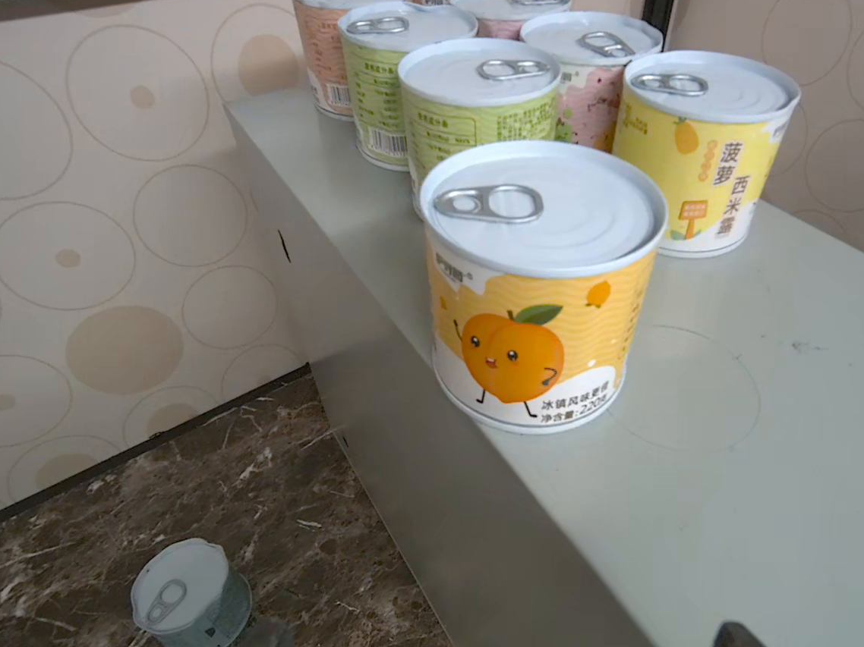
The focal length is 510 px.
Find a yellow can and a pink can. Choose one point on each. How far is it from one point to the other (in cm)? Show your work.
Yellow can: pixel (544, 218), depth ≈ 15.2 cm
Pink can: pixel (504, 6), depth ≈ 30.7 cm
Offset across the image ≈ 16.0 cm
Depth offset = 30.7 - 15.2 = 15.5 cm
Straight-line distance = √(offset across the image² + depth offset²) = √(16.0² + 15.5²) = 22.3 cm
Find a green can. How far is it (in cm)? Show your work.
Pixel: (479, 88)
Opposite edges: (406, 129), (557, 113)
Size in the image = √((557 - 406)² + (129 - 113)²) = 152 px
True size ≈ 6.8 cm
Depth = focal length · true size / size in the image = 510 · 6.8 / 152 = 22.8 cm
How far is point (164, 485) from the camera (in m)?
0.554
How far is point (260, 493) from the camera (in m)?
0.550
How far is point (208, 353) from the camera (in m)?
0.615
